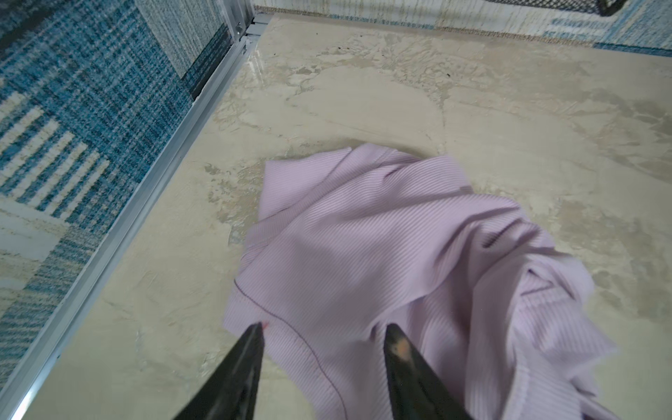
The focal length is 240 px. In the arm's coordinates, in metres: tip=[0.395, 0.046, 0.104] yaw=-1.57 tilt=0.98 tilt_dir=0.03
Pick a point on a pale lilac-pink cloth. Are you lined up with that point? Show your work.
Pale lilac-pink cloth: pixel (376, 242)
Spot straight below the gripper: (327, 341)
Gap right in the image ≈ 0.031 m
Gap up in the image ≈ 0.046 m
Image right, in the arm's axes = (cos(yaw), sin(yaw)) = (cos(-1.57), sin(-1.57)) = (0.001, -1.000)
Image up, in the arm's axes = (-sin(yaw), cos(yaw)) = (1.000, 0.001)
Move = gap right * image right + gap up * image up = 0.031 * (0.001, -1.000) + 0.046 * (1.000, 0.001) = (0.046, -0.031) m
Target = tip + move = (0.395, 0.046) + (0.046, -0.031) = (0.441, 0.015) m
Length of the move = sqrt(0.046^2 + (-0.031)^2) = 0.055 m
Lined up (within 0.02 m)? 0.055 >= 0.02, so no
